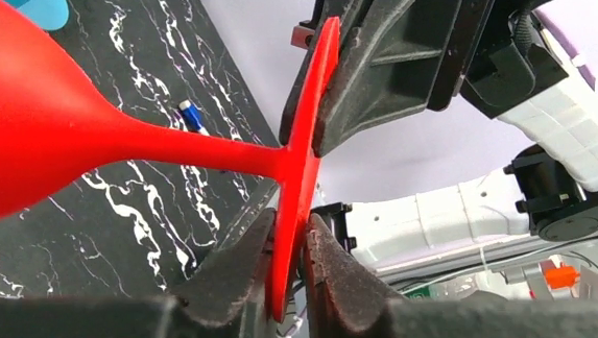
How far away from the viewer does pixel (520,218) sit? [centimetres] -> 47.1 cm
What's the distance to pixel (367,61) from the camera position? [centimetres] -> 14.0 cm
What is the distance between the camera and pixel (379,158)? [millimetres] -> 820 mm
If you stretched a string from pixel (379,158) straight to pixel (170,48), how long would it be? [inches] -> 16.2 in
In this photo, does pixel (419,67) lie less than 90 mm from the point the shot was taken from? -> no
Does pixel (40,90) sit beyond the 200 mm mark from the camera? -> no
